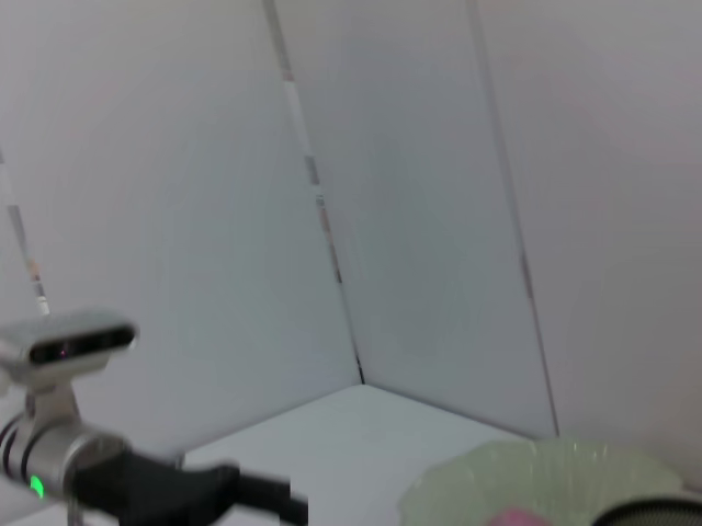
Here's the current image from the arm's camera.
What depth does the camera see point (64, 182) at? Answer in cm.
Approximately 83.7 cm.
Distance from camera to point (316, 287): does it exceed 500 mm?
yes
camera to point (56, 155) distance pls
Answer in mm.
It's roughly 830 mm from the lens.
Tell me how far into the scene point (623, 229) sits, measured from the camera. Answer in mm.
547 mm.
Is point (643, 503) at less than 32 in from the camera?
yes
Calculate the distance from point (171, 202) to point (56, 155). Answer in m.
Just about 0.149 m.
